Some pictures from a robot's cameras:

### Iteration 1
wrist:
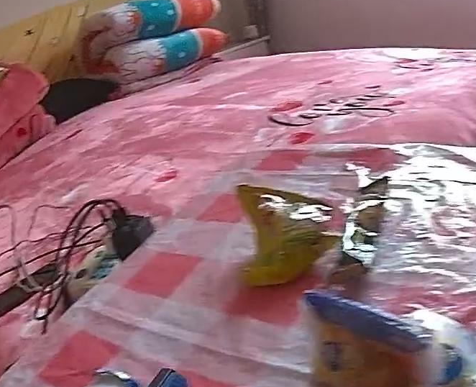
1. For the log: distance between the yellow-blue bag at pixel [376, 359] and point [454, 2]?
2.60 metres

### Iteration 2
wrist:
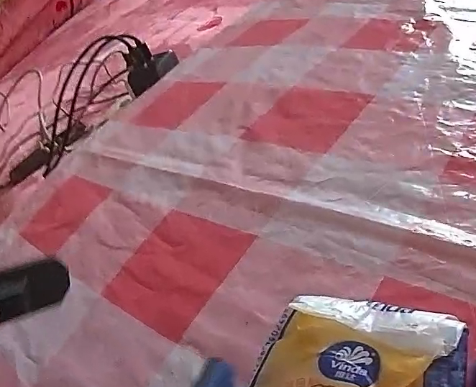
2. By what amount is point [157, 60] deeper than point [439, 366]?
0.32 metres

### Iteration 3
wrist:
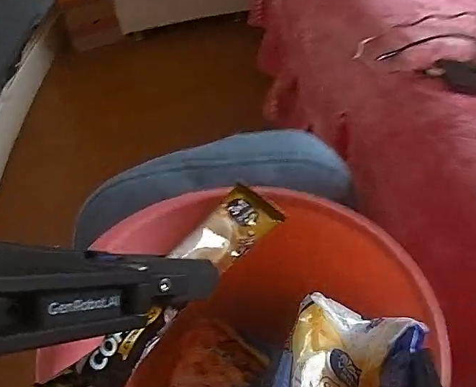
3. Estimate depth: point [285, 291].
0.30 metres
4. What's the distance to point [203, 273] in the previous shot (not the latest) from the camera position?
0.18 metres
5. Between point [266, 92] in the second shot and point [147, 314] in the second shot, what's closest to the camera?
Point [147, 314] in the second shot
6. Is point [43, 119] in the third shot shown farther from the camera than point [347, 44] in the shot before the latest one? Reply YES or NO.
YES
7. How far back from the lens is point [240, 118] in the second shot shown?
0.26 metres
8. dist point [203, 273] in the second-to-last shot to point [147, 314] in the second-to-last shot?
0.03 metres
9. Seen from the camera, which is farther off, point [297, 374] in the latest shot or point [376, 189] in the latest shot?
Point [376, 189] in the latest shot
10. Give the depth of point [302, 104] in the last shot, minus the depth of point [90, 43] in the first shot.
-1.41 metres
